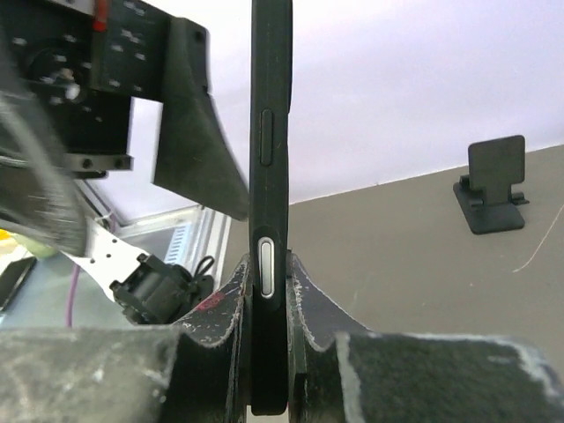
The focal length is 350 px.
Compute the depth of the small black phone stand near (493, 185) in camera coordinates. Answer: 47.2 centimeters
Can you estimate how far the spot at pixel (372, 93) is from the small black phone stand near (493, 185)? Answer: 24.7 centimeters
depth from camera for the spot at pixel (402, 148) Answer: 66.2 centimeters
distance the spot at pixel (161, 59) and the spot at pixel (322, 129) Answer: 46.8 centimeters
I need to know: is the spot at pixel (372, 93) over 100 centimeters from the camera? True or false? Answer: false
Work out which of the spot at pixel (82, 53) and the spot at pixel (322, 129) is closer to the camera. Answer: the spot at pixel (82, 53)
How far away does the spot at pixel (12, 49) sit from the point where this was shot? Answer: 15.0 centimeters
